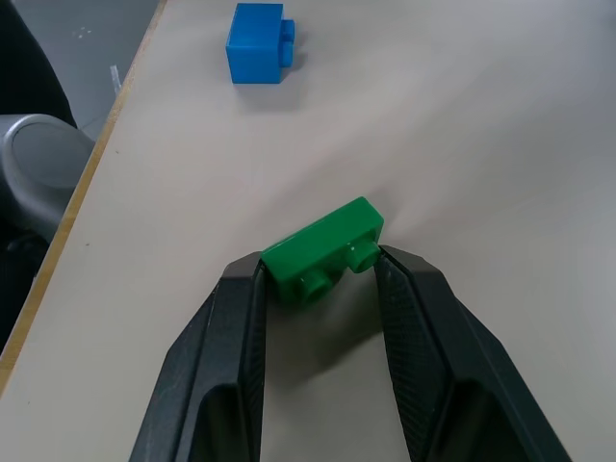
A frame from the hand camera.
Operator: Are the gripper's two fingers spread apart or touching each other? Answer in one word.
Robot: Apart
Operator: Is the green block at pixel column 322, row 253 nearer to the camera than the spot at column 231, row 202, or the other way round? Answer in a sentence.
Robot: When the spot at column 231, row 202 and the green block at pixel column 322, row 253 are compared by distance to the camera, the closer is the green block at pixel column 322, row 253.
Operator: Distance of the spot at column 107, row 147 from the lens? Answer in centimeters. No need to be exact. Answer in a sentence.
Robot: Along the camera's viewing axis, the spot at column 107, row 147 is 13 cm out.
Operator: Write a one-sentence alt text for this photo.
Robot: A dark gripper holds a green toy brick above a pale tabletop, with a blue brick lying farther away.
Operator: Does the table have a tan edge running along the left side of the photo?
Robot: Yes, a tan edge runs along the left side of the table.
